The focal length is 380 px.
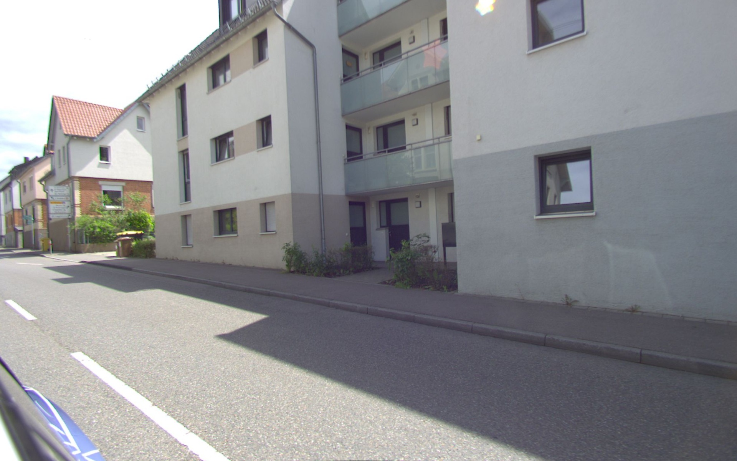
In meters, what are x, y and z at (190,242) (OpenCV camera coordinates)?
(-7.78, 0.59, 17.32)

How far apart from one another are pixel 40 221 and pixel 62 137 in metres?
13.2

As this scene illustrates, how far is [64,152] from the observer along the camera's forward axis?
28.7 m

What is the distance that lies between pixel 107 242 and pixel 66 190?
183 inches

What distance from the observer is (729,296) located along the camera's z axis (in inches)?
203

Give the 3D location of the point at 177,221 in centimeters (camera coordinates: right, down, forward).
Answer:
(-851, -33, 1762)

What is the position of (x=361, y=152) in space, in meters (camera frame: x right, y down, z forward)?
(-0.05, -2.92, 15.00)

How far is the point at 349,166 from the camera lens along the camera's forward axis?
45.4 feet

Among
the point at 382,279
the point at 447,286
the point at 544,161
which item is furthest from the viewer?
the point at 382,279

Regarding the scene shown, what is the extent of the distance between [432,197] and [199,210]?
388 inches

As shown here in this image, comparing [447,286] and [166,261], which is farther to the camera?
[166,261]

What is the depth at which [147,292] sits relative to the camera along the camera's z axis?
957cm

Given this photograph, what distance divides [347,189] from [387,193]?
1.44 m

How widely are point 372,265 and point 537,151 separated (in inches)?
249

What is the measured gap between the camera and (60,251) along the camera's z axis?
1119 inches

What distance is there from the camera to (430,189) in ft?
43.0

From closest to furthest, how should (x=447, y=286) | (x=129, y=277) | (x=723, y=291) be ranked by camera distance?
(x=723, y=291)
(x=447, y=286)
(x=129, y=277)

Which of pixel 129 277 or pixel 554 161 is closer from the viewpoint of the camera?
pixel 554 161

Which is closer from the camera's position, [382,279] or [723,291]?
[723,291]

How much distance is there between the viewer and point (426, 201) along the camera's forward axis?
13286 mm

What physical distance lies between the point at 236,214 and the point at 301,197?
3.29m

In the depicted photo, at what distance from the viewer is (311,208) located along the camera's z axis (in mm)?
12744

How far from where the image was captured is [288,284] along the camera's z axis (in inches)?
370
